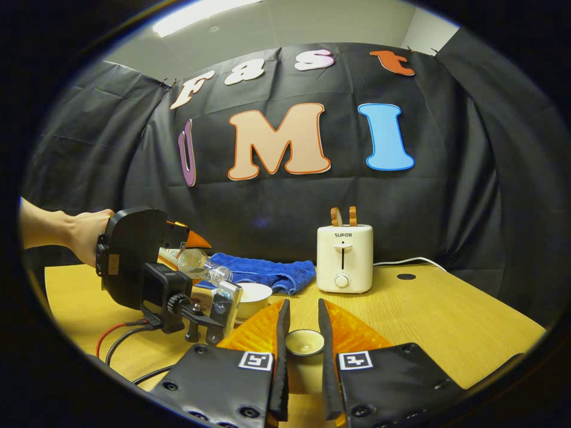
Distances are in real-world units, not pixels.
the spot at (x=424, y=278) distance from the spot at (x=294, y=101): 81.9 cm
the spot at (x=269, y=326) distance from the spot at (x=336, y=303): 29.5 cm
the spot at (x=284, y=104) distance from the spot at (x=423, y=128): 53.5 cm
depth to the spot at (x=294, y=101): 61.9 cm
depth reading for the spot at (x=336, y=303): 33.7 cm
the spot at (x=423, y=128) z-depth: 47.5 cm
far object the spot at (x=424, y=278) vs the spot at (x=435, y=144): the spot at (x=435, y=144)
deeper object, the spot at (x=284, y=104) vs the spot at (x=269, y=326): the spot at (x=284, y=104)
